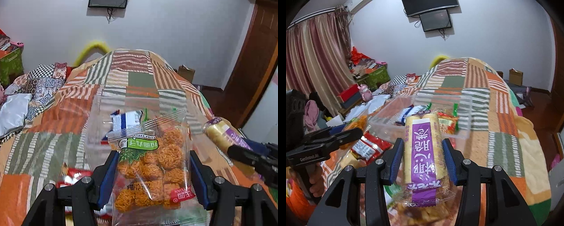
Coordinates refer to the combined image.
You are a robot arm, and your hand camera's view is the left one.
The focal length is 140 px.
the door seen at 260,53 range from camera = 1.23 metres.
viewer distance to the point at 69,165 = 0.23 metres.
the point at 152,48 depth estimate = 1.53 metres.
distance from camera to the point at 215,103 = 1.87 metres.
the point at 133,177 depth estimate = 0.09 metres.
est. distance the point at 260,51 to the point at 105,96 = 2.16 metres.
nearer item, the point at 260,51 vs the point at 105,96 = The point at 105,96.
